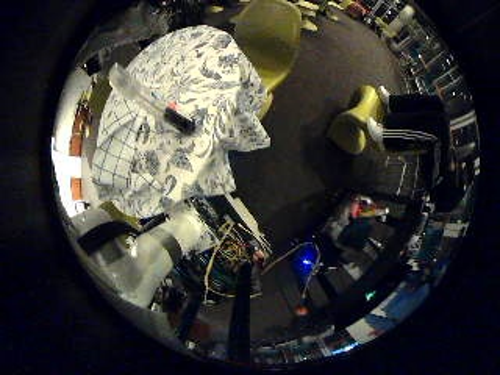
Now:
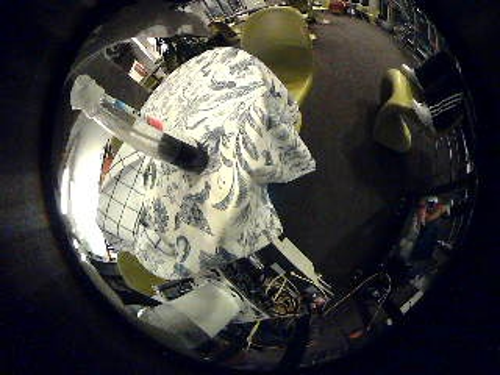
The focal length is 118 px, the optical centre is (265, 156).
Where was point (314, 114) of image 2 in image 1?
[285, 99]
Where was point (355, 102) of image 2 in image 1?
[325, 99]
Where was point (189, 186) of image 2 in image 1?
[180, 143]
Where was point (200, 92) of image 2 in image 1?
[192, 74]
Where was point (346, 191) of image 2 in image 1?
[292, 169]
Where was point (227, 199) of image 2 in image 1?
[205, 152]
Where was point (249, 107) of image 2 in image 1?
[226, 99]
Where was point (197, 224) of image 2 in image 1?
[183, 166]
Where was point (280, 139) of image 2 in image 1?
[242, 121]
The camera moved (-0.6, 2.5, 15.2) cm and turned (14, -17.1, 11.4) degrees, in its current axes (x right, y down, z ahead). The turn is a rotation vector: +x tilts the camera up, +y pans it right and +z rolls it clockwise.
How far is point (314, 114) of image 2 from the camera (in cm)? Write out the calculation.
Match in image 1: (285, 99)
Lens distortion: small
With the camera's turn undone = (285, 99) rotated by (-14, 17.1, -11.4) degrees = (311, 122)
Shift in y = 122 - 114 = 8 px, too small to triangulate
Depth ~ 105.2 cm
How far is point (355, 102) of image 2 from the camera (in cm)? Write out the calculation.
Match in image 1: (325, 99)
Lens distortion: too large to triangulate
Depth ~ 98.1 cm
